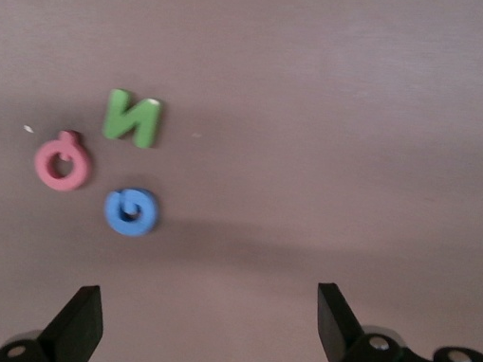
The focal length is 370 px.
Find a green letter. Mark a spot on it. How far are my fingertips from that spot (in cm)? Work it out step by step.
Where the fingertips would meet: at (209, 290), depth ~ 16.4 cm
Green letter: at (122, 117), depth ~ 22.4 cm
Ahead = object depth - fingertip depth = 22.4 - 16.4 = 6.0 cm
Right of the fingertips ~ -5.7 cm
Down from the fingertips ~ -8.4 cm
Total distance = sqrt(ahead**2 + right**2 + down**2) = sqrt(6.0**2 + (-5.7)**2 + (-8.4)**2) = 11.8 cm
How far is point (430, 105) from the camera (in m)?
0.224
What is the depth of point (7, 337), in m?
0.263
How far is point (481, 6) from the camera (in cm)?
21.4
